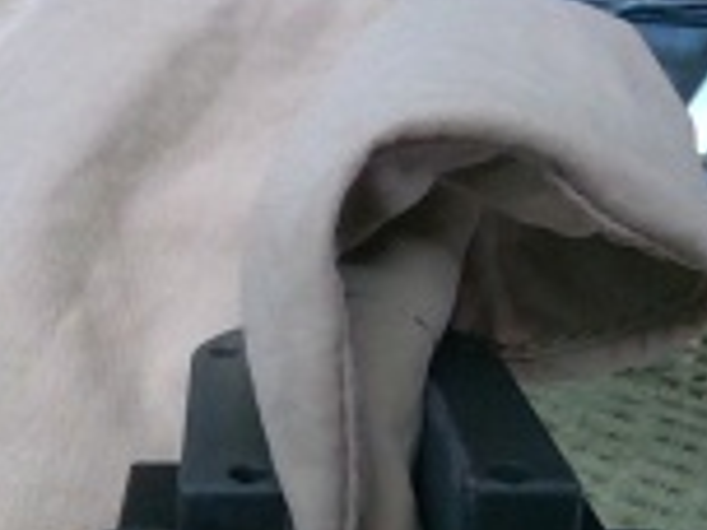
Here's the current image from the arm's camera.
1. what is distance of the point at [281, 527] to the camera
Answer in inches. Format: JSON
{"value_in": 3.0}
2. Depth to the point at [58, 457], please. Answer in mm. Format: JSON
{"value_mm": 105}
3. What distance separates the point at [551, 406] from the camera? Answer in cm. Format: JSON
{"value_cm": 42.4}
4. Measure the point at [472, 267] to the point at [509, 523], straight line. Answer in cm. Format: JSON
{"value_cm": 4.1}
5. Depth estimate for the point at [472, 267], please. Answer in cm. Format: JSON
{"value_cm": 11.3}
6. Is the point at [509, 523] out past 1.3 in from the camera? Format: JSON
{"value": true}
